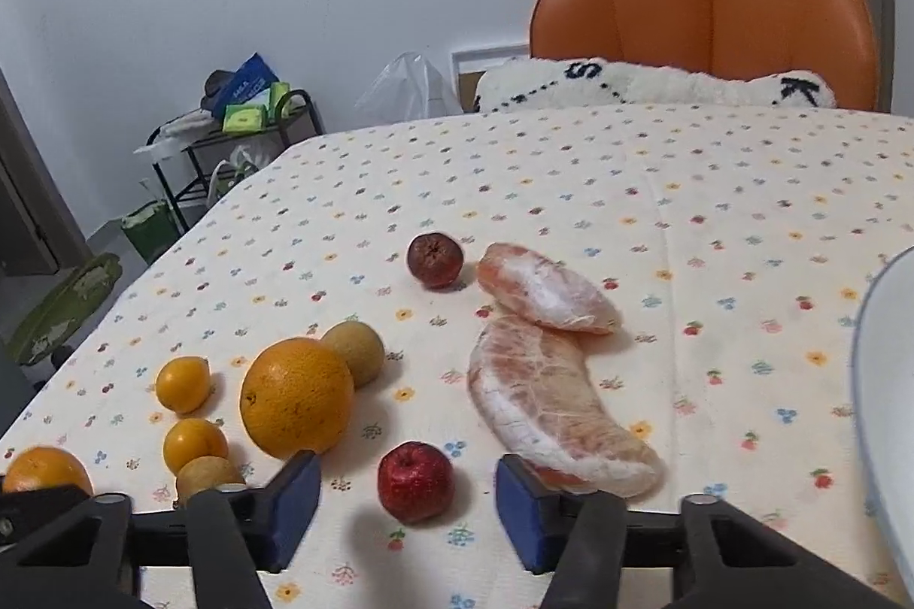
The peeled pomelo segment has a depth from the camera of 17.1 centimetres.
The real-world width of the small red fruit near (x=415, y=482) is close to 2.4 centimetres.
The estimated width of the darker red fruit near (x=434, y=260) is 2.6 centimetres.
